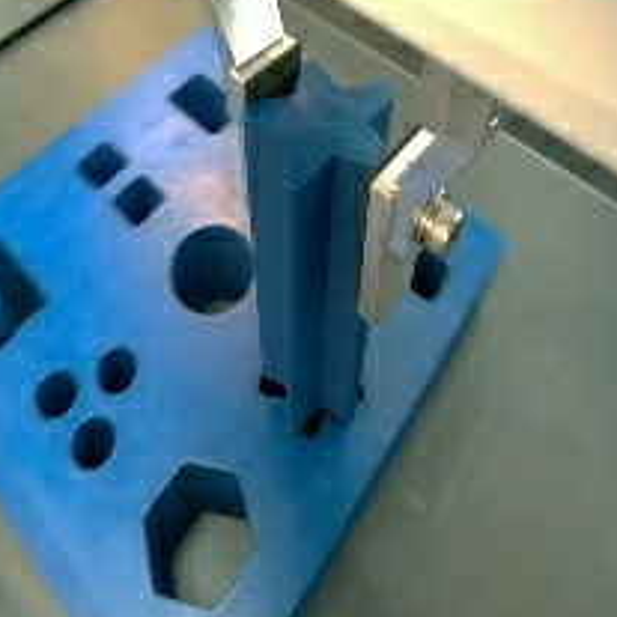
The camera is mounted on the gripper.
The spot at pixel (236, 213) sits 25.1 cm from the camera.
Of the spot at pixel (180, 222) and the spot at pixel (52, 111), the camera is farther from the spot at pixel (52, 111).
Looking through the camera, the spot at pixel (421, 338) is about 22.1 cm away.
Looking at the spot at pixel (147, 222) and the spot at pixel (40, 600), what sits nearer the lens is the spot at pixel (40, 600).
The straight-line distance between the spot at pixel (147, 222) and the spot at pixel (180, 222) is 1.7 cm.
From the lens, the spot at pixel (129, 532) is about 17.6 cm away.
